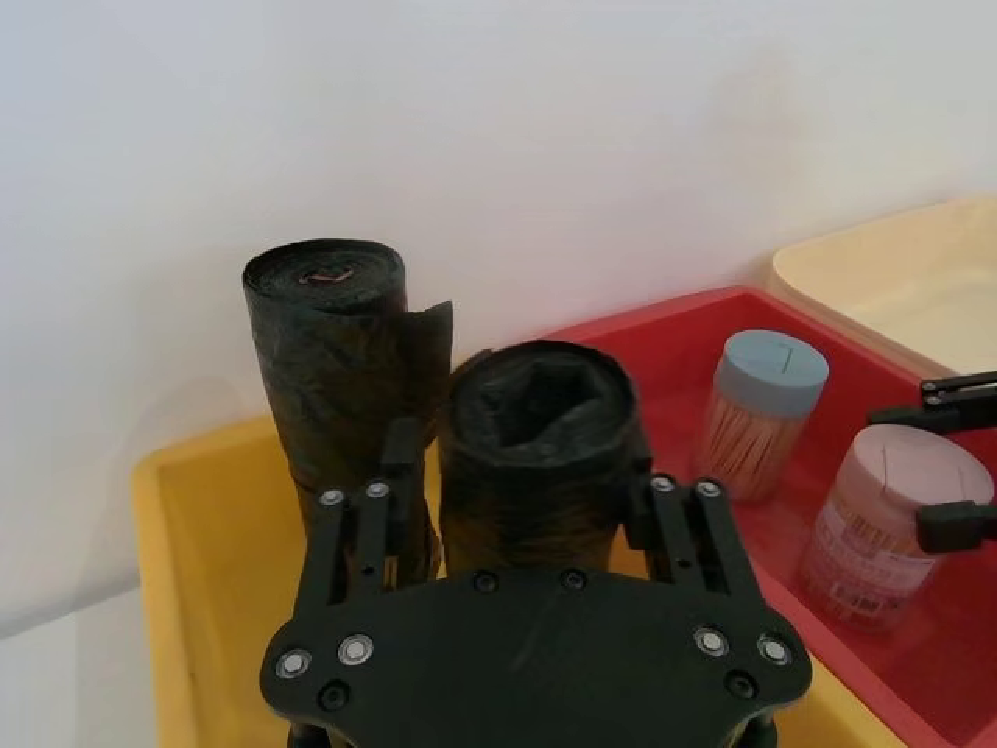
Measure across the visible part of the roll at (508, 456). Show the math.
Real size ≈ 4.7 cm
Edge pixels: (441, 458), (634, 454)
Size in the image = sqrt((634 - 441)^2 + (458 - 454)^2) = 193 px
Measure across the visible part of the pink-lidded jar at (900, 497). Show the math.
Real size ≈ 9.0 cm
Edge pixels: (819, 604), (945, 439)
Size in the image = sqrt((945 - 819)^2 + (604 - 439)^2) = 208 px
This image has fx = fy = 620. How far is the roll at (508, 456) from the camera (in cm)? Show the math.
Depth = focal length * real size / size in the image = 620 * 4.7 / 193 = 15.1 cm
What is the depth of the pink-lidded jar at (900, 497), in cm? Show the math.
Depth = focal length * real size / size in the image = 620 * 9.0 / 208 = 26.8 cm
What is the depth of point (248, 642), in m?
0.248
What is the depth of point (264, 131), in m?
0.216
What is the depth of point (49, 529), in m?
0.252
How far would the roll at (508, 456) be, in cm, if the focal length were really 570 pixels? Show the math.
Depth = focal length * real size / size in the image = 570 * 4.7 / 193 = 13.9 cm
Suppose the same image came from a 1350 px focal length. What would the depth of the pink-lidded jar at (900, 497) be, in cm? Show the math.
Depth = focal length * real size / size in the image = 1350 * 9.0 / 208 = 58.4 cm
